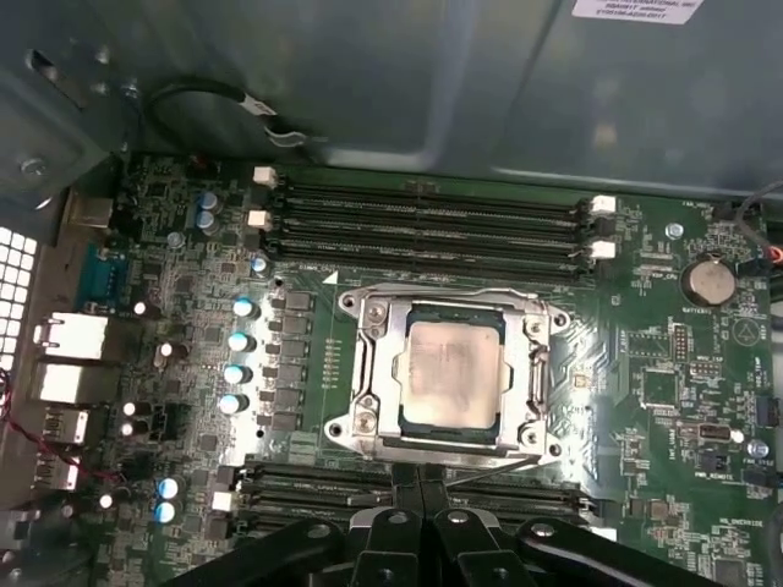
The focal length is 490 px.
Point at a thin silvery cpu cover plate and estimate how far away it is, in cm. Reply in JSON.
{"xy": [377, 383], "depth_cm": 20.5}
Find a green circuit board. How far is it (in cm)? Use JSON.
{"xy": [685, 405], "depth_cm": 21.0}
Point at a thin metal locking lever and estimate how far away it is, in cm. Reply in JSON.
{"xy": [509, 467], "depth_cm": 20.4}
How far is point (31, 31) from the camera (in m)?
0.134
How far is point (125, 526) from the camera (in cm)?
20.0
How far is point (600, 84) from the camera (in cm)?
15.5
